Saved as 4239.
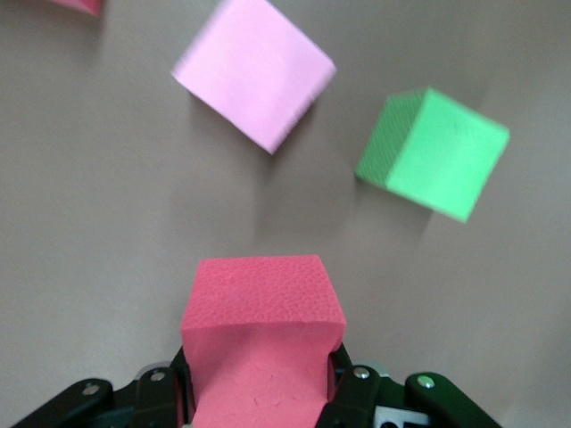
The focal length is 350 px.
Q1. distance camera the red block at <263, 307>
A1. 12.4 centimetres

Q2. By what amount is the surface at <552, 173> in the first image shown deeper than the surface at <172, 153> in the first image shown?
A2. 4.4 centimetres

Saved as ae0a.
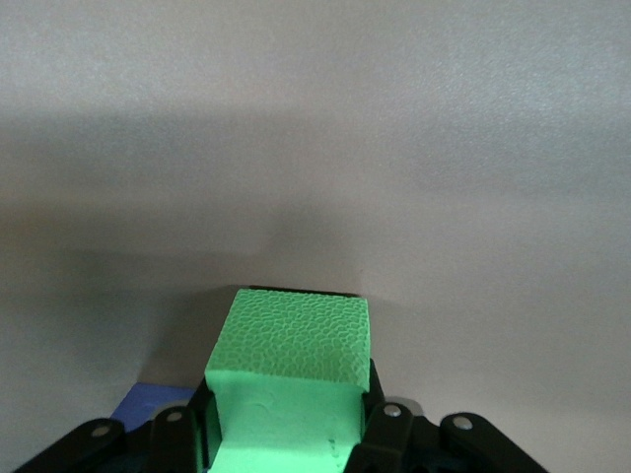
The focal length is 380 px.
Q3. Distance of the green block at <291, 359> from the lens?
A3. 13.1 centimetres

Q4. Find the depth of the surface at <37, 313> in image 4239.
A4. 25.3 centimetres

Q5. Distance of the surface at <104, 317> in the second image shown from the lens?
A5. 19.5 centimetres

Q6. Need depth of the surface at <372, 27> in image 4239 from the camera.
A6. 23.9 centimetres

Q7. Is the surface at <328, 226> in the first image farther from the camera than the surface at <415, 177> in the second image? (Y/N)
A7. Y

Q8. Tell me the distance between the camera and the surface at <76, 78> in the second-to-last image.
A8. 22.2 centimetres

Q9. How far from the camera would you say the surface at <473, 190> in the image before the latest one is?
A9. 21.3 centimetres

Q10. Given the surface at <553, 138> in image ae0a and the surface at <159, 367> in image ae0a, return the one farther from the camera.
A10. the surface at <159, 367> in image ae0a

